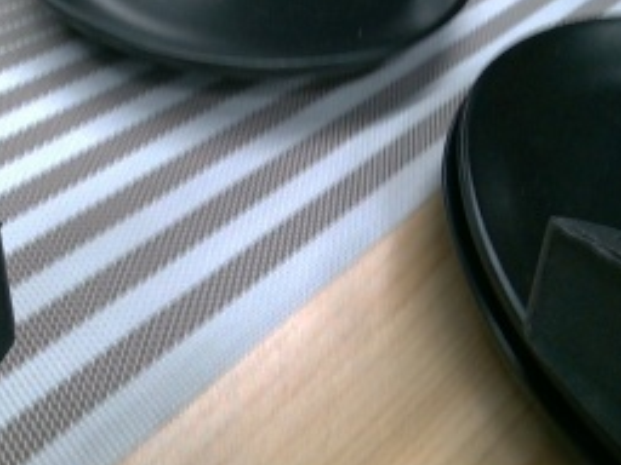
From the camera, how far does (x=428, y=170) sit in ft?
0.674

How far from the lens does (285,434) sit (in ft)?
0.454

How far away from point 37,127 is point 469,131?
0.147m

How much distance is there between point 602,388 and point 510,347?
2.33 inches

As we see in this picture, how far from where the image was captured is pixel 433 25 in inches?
8.43

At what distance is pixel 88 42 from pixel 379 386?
0.179 meters

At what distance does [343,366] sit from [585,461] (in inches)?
2.36

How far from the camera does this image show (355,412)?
0.478 ft

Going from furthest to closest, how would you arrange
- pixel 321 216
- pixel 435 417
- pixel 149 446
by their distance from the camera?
1. pixel 321 216
2. pixel 435 417
3. pixel 149 446

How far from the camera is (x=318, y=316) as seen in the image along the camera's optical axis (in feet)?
0.527

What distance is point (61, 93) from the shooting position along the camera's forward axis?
193 millimetres

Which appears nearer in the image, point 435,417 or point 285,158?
point 435,417

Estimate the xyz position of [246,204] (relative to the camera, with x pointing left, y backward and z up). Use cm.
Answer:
(2.2, -17.9, 1.0)

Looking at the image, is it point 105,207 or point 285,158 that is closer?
point 105,207

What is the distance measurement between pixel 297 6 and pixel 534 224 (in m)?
0.141

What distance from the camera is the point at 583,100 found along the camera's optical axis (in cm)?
21.0

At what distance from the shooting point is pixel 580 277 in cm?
8.2

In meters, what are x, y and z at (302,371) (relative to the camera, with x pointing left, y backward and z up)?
(0.003, -0.149, -0.039)

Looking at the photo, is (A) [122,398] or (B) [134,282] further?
(B) [134,282]

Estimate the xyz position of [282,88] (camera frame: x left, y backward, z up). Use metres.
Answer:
(0.012, -0.218, 0.059)

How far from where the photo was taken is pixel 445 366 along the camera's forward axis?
160 millimetres

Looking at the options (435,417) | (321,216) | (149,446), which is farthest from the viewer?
(321,216)
